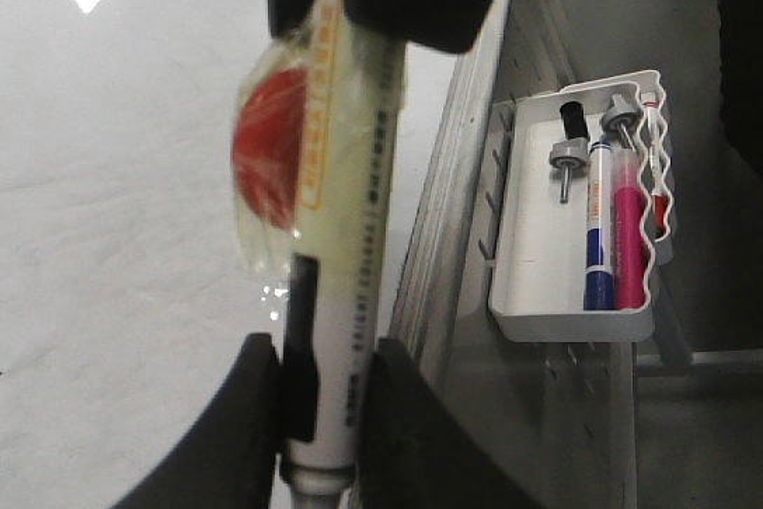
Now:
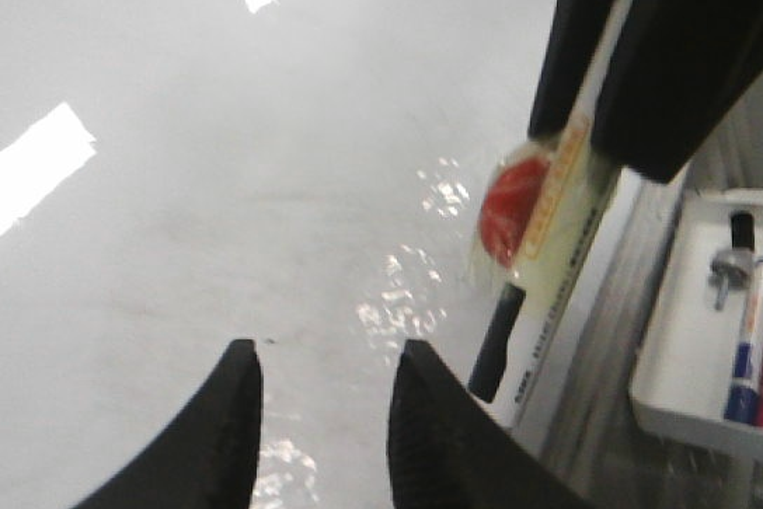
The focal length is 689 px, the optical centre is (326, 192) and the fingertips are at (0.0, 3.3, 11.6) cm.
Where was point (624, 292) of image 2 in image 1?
[443, 205]
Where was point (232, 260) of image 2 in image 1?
out of view
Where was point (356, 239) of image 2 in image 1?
[114, 218]
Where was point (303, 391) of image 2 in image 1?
[51, 428]
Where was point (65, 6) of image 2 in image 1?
out of view
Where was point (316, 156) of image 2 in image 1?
[52, 130]
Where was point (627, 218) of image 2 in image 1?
[439, 129]
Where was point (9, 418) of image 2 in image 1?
out of view
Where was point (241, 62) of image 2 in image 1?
out of view
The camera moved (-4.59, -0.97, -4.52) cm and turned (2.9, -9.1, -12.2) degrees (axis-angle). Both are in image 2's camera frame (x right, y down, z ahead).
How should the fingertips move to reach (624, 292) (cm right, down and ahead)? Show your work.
Same point in image 1: (443, 205)
Lens distortion: small
With the camera's turn undone = (443, 205) rotated by (-2.9, 9.1, 12.2) degrees = (550, 278)
Disparity in x = 550 − 624 = -74 px
Pixels from centre = 550 − 326 = 224 px
Depth = (focal length × move right − pixels from centre × move ahead) / disparity = (689 × (-4.59) − 224 × (-4.52)) / (-74) = (-3162.51 − (-1012.48)) / (-74) = -2150.03 / (-74) = 29.1 cm
Right of the camera = (x − centre x) × depth / focal length = (624 − 326) × 29.1 / 689 = 12.6 cm
Down from the camera = (y − centre y) × depth / focal length = (292 − 192) × 29.1 / 689 = 4.2 cm
From the fingertips = (right, down, depth) − fingertips = (12.6, 4.2, 29.1) − (0.0, 3.3, 11.6) = (12.6, 0.9, 17.5) cm
If I closed now, would that point be between the fingertips? no
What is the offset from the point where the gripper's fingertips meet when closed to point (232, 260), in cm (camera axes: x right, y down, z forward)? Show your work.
Same point in image 1: out of view, so can't triangulate
Depth by eye ≈ 25.3 cm
Right of the camera = (x − centre x) × depth / focal length = (232 − 326) × 25.3 / 689 = -3.5 cm
Down from the camera = (y − centre y) × depth / focal length = (260 − 192) × 25.3 / 689 = 2.5 cm
From the fingertips = (right, down, depth) − fingertips = (-3.5, 2.5, 25.3) − (0.0, 3.3, 11.6) = (-3.5, -0.8, 13.7) cm
If I closed now, would that point be between the fingertips? no
